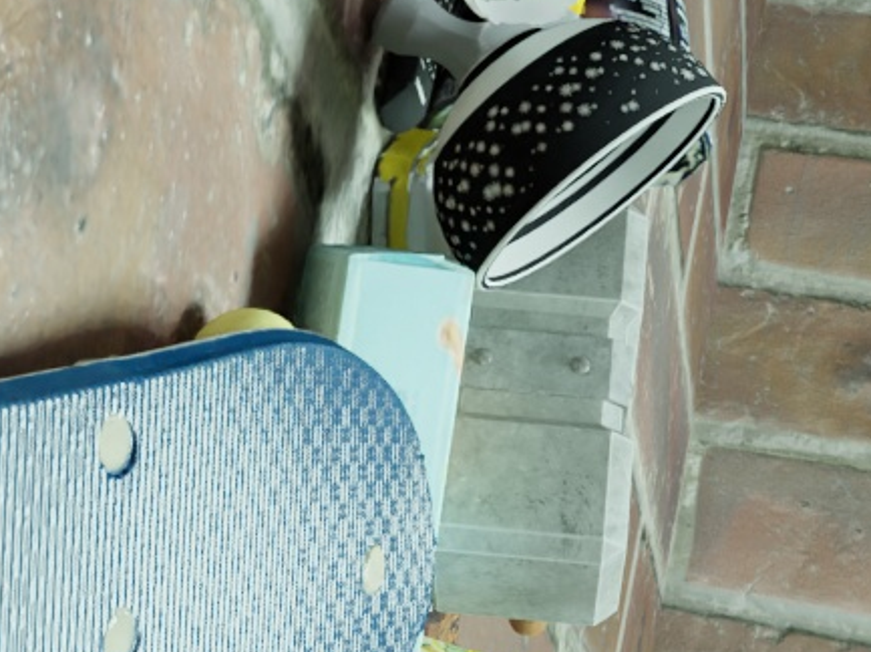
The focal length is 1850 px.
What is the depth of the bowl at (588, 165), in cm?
71.0
